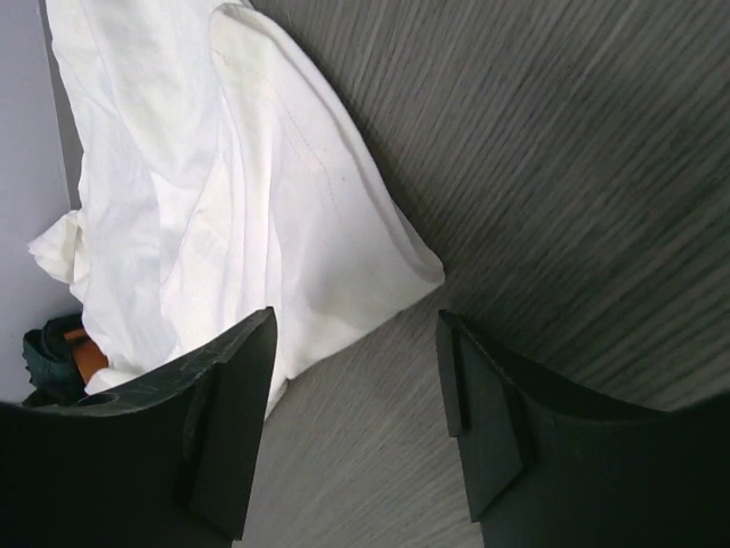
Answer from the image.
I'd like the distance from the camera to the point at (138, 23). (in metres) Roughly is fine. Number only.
0.25
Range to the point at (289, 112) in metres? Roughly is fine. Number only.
0.17
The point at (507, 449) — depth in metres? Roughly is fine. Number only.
0.09
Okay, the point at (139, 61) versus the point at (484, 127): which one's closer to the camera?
point at (484, 127)
